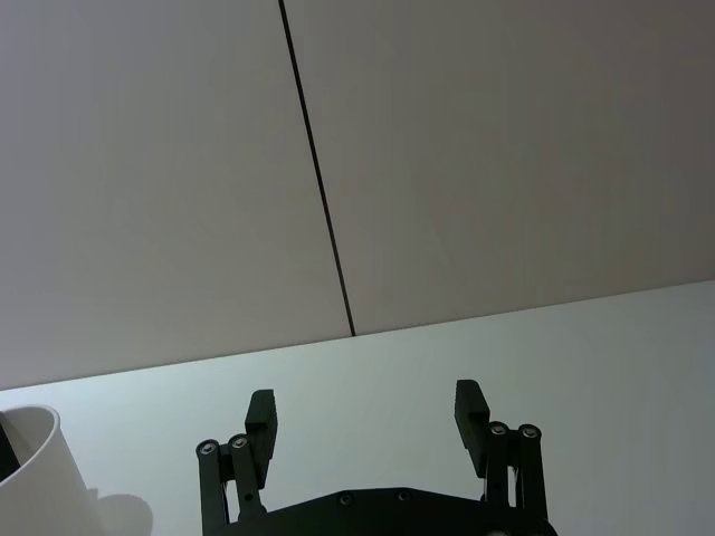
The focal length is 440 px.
With point (159,40) set to zero depth, point (387,337) sits at 12.0 cm.
Point (57,137) lies at roughly 41.0 cm from the camera.
The distance from the camera to point (629,495) is 28.4 cm.
The distance of point (351,173) from point (387,337) is about 18.5 cm.
By my estimate, point (126,307) is 49.1 cm from the camera.
The vector from point (57,137) to point (191,383) has a length of 27.7 cm.
